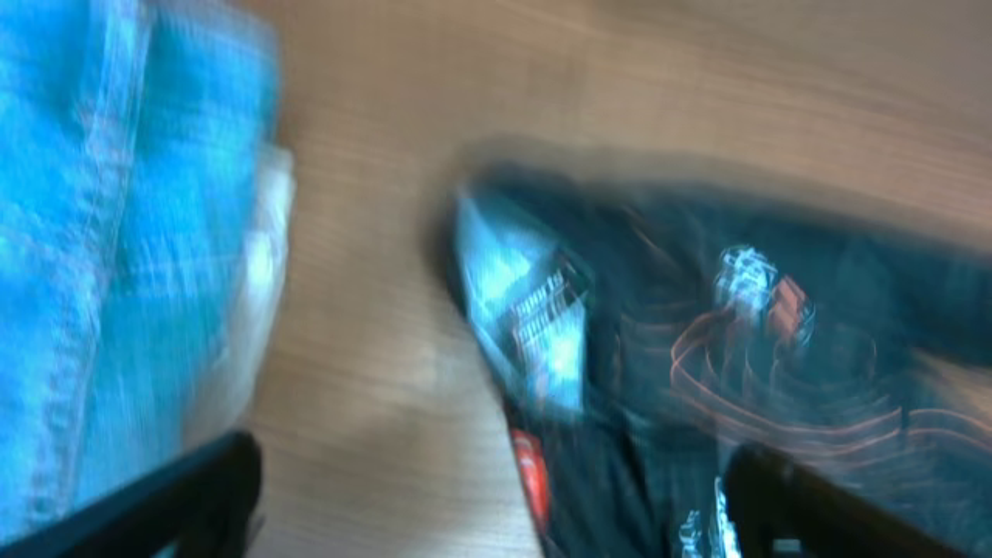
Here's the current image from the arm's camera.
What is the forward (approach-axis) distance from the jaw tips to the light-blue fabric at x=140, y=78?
0.109 meters
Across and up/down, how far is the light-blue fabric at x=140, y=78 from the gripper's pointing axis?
0.119 meters to the left, then 0.059 meters up
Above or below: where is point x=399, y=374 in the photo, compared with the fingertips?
above
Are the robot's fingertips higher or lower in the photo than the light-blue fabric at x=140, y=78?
lower
